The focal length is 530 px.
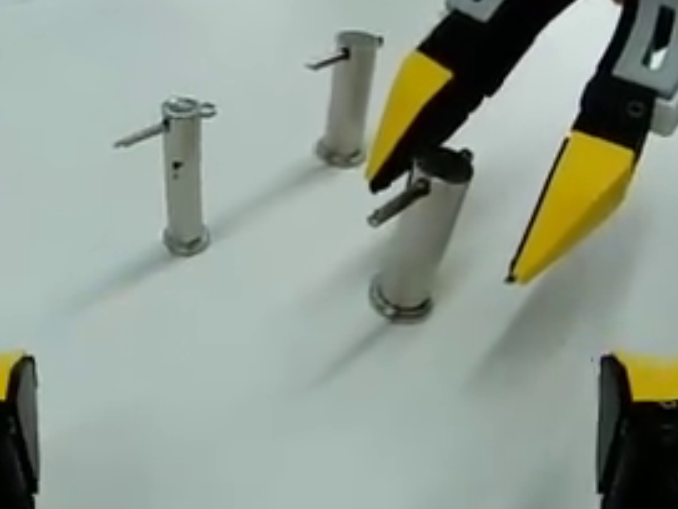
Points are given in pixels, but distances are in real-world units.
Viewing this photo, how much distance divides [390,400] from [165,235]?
0.351ft

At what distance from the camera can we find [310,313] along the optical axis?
0.195m

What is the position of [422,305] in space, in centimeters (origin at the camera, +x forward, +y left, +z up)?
(19.8, -3.2, -2.0)

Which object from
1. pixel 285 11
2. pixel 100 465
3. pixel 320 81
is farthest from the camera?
pixel 285 11

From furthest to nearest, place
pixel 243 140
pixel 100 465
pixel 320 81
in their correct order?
pixel 320 81 > pixel 243 140 > pixel 100 465

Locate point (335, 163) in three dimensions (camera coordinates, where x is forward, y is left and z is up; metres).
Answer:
(0.262, 0.002, 0.046)

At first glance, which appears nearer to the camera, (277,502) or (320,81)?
(277,502)

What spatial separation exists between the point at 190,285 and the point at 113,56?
0.700 ft

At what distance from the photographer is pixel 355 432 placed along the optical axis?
0.534 feet

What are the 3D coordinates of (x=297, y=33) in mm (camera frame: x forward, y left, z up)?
(381, 31, 170)

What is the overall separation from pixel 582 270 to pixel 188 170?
179mm

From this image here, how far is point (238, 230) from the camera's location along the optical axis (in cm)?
22.0

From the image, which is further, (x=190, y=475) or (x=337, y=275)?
(x=337, y=275)

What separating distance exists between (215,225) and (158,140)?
0.071 m

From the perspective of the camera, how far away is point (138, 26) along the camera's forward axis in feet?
1.174

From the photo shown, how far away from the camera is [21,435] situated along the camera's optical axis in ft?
0.283

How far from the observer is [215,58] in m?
0.331

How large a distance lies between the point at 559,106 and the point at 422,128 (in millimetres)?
238

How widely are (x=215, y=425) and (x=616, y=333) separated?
0.538ft

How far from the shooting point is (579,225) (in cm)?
14.2

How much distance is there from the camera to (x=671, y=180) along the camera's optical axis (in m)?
0.300

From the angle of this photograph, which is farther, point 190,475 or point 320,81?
point 320,81

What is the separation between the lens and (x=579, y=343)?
19.8 centimetres
